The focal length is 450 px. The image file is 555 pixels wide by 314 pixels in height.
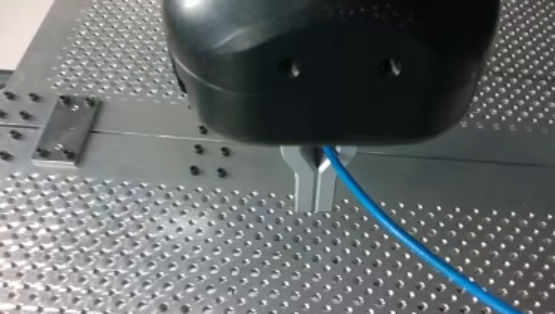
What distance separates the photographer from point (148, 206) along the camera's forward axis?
478 millimetres

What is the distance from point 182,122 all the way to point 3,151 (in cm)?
19.8

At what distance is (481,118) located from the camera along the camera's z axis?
1.859ft

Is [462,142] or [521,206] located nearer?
[521,206]

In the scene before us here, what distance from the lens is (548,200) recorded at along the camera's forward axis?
497 millimetres

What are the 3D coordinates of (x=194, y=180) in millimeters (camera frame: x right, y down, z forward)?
(-92, 26, 499)

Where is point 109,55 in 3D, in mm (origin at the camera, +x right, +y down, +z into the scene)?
(-224, -135, 615)

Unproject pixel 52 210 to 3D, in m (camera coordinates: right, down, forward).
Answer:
(-0.233, 0.056, 0.471)

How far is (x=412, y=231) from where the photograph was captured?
18.48 inches

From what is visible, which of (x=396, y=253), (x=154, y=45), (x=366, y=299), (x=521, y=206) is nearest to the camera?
(x=366, y=299)

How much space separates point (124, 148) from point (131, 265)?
0.147m

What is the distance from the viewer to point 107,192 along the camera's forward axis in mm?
485

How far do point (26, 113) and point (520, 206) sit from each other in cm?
57.5

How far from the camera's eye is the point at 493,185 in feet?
1.662

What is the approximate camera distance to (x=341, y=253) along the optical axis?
450 mm

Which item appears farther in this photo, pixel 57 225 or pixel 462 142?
pixel 462 142

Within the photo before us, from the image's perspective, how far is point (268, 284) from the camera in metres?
0.428

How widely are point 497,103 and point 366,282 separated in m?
0.311

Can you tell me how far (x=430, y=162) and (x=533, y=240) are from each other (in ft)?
0.433

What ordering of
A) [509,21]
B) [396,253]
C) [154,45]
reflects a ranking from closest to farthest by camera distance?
[396,253]
[154,45]
[509,21]

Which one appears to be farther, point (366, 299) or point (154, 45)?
point (154, 45)

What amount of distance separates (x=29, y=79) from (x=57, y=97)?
0.172 ft

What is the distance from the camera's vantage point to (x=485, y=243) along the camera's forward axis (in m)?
0.462
